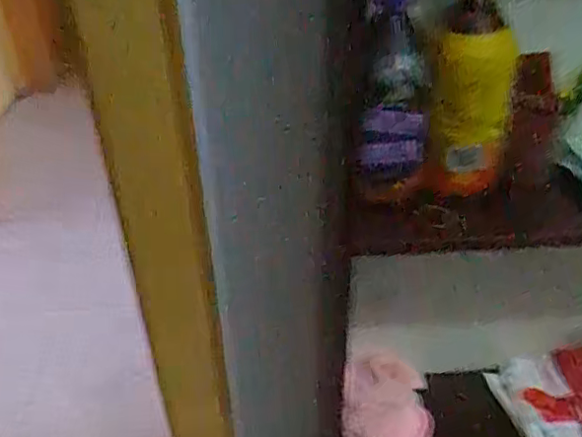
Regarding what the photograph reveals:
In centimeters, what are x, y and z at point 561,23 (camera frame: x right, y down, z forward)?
(24.7, -17.8, 51.4)

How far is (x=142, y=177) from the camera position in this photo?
17.90 inches

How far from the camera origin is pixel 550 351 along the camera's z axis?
85.7 cm

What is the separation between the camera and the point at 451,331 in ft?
2.76

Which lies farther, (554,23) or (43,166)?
(554,23)

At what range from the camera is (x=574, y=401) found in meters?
0.78

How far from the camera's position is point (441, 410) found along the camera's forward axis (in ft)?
3.04

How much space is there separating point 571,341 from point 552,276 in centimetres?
13.7

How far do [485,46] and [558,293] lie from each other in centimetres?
44.1

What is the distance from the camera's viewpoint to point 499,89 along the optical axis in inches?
22.32

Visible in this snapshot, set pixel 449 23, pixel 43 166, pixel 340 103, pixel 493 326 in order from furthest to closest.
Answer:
pixel 493 326
pixel 340 103
pixel 449 23
pixel 43 166

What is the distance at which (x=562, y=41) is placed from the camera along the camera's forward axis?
0.53 m

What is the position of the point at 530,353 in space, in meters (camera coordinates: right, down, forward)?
(0.365, 0.206, 0.862)

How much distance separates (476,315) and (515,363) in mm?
122

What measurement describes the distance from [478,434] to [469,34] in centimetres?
71.3

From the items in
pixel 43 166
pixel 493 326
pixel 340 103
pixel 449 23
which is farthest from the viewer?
pixel 493 326

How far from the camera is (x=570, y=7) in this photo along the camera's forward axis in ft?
1.63

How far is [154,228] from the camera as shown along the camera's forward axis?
21.42 inches

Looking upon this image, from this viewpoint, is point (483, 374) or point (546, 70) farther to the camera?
point (483, 374)

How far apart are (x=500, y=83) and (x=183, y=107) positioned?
1.122ft

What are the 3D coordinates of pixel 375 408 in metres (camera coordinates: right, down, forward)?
(0.114, 0.257, 0.770)

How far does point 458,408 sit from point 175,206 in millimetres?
645

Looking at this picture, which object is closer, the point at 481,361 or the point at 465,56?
the point at 465,56
